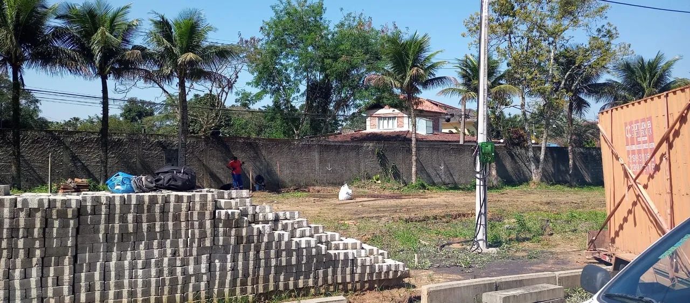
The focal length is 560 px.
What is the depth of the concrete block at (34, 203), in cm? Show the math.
Edge pixels: (17, 201), (48, 202)
Actual size ≈ 33.4 cm
Size in pixels = √((48 - 17)² + (202 - 201)²) = 31 px
Distance from the camera = focal length × actual size / size in pixels = 560 × 33.4 / 31 = 603.4 cm
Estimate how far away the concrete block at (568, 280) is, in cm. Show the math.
Edge pixels: (556, 278), (580, 278)
Actual size ≈ 33.5 cm
Size in pixels = 580 - 556 = 24 px
Distance from the camera = focal length × actual size / size in pixels = 560 × 33.5 / 24 = 781.7 cm
